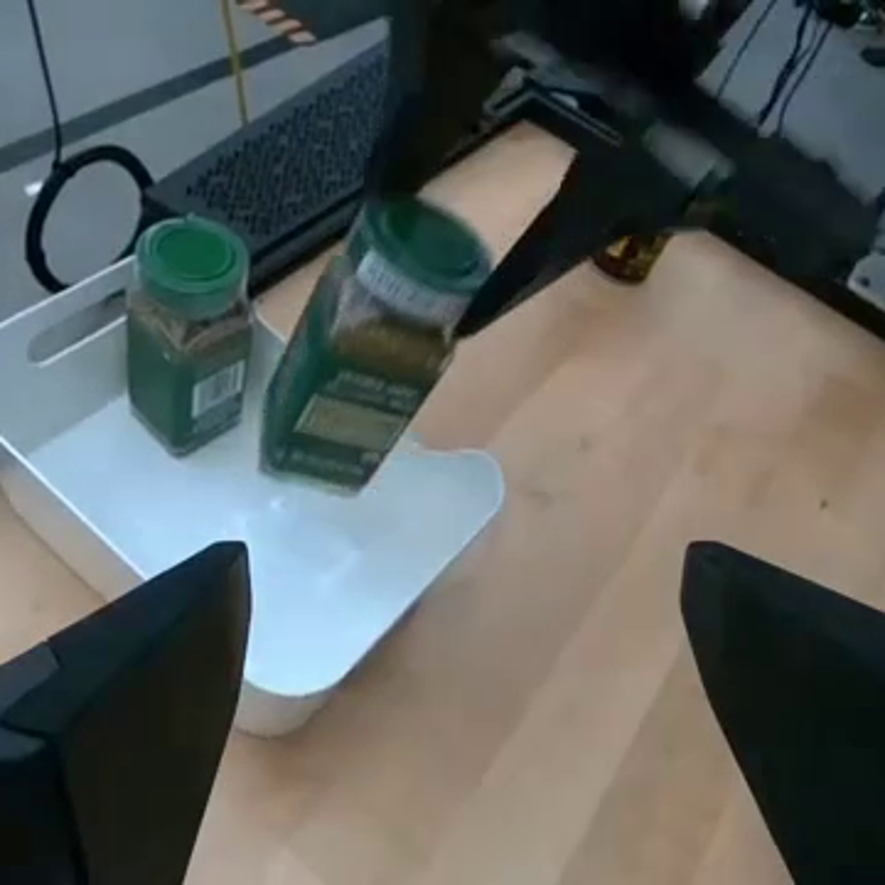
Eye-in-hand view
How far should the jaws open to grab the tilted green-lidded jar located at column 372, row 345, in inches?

2.0

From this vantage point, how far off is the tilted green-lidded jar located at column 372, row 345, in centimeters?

24.6

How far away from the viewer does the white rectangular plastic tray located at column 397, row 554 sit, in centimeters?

38.6

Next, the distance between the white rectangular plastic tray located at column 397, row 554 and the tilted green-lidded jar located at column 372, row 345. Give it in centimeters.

16.3

